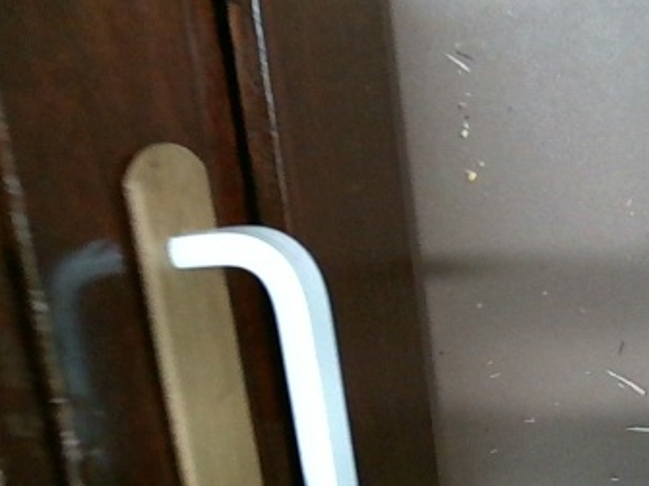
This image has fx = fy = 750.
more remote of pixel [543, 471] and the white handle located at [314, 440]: pixel [543, 471]
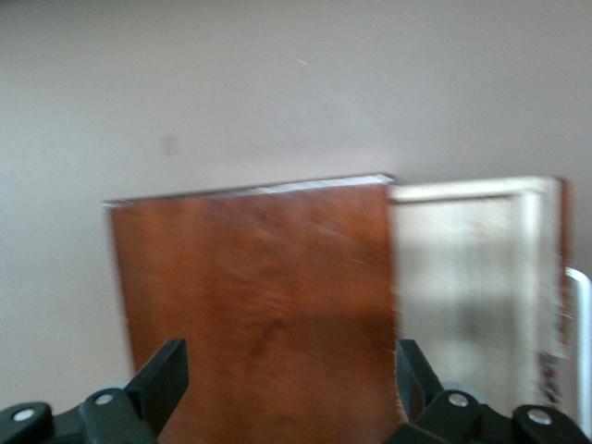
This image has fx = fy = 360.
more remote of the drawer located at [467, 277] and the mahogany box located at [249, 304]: drawer
